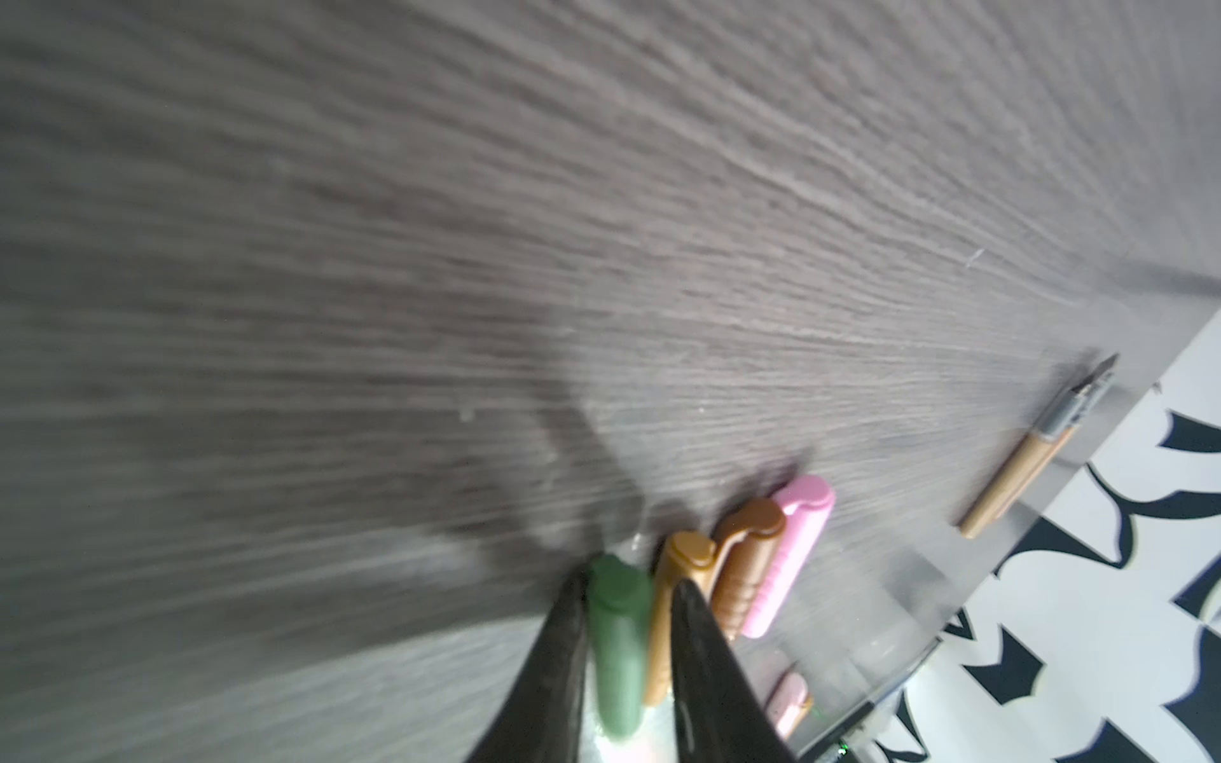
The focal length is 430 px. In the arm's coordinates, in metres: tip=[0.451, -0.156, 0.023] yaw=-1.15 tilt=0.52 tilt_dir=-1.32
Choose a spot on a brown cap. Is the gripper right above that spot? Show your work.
Brown cap: at (746, 561)
Where the gripper would land: (622, 610)
Error right in the picture ≈ 0.037 m
Error up in the picture ≈ -0.008 m (measured in the arm's xy plane; from this camera angle, the point appears above the landing spot)
Picture right, in the arm's axes = (cos(yaw), sin(yaw)) = (cos(-1.15), sin(-1.15)) = (0.408, -0.913)
Picture up, in the arm's axes = (-sin(yaw), cos(yaw)) = (0.913, 0.408)
Move = error right × picture right + error up × picture up = 0.037 × (0.408, -0.913) + (-0.008) × (0.913, 0.408) = (0.008, -0.037) m
Goal = tip + move = (0.451, -0.156) + (0.008, -0.037) = (0.459, -0.193) m
Distance to move = √(0.008² + (-0.037)²) = 0.038 m
Lined up (within 0.02 m)? 0.038 ≥ 0.02, so no
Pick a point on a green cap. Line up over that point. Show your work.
Green cap: at (617, 647)
Where the gripper would land: (622, 610)
Error right in the picture ≈ -0.003 m
Error up in the picture ≈ -0.003 m
Picture right, in the arm's axes = (cos(yaw), sin(yaw)) = (cos(-1.15), sin(-1.15)) = (0.408, -0.913)
Picture up, in the arm's axes = (-sin(yaw), cos(yaw)) = (0.913, 0.408)
Move = error right × picture right + error up × picture up = -0.003 × (0.408, -0.913) + (-0.003) × (0.913, 0.408) = (-0.004, 0.002) m
Goal = tip + move = (0.451, -0.156) + (-0.004, 0.002) = (0.447, -0.154) m
Distance to move = √((-0.004)² + 0.002²) = 0.004 m
Already lined up (within 0.02 m)? 0.004 < 0.02, so yes
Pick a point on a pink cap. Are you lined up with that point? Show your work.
Pink cap: at (792, 549)
Where the gripper would land: (622, 610)
Error right in the picture ≈ 0.055 m
Error up in the picture ≈ -0.012 m (measured in the arm's xy plane; from this camera angle, the point appears above the landing spot)
Picture right, in the arm's axes = (cos(yaw), sin(yaw)) = (cos(-1.15), sin(-1.15)) = (0.408, -0.913)
Picture up, in the arm's axes = (-sin(yaw), cos(yaw)) = (0.913, 0.408)
Move = error right × picture right + error up × picture up = 0.055 × (0.408, -0.913) + (-0.012) × (0.913, 0.408) = (0.011, -0.055) m
Goal = tip + move = (0.451, -0.156) + (0.011, -0.055) = (0.462, -0.211) m
Distance to move = √(0.011² + (-0.055)²) = 0.056 m
Lined up (within 0.02 m)? 0.056 ≥ 0.02, so no
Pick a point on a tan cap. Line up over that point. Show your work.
Tan cap: at (687, 558)
Where the gripper would land: (622, 610)
Error right in the picture ≈ 0.017 m
Error up in the picture ≈ 0.007 m
Picture right, in the arm's axes = (cos(yaw), sin(yaw)) = (cos(-1.15), sin(-1.15)) = (0.408, -0.913)
Picture up, in the arm's axes = (-sin(yaw), cos(yaw)) = (0.913, 0.408)
Move = error right × picture right + error up × picture up = 0.017 × (0.408, -0.913) + 0.007 × (0.913, 0.408) = (0.013, -0.013) m
Goal = tip + move = (0.451, -0.156) + (0.013, -0.013) = (0.464, -0.169) m
Distance to move = √(0.013² + (-0.013)²) = 0.018 m
Already lined up (within 0.02 m)? 0.018 < 0.02, so yes
